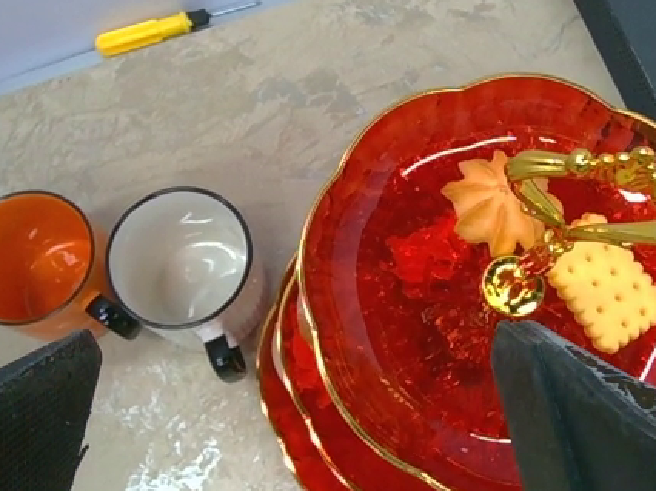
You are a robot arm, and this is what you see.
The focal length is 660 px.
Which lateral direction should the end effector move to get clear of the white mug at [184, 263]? right
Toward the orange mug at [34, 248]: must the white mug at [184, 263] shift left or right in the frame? left
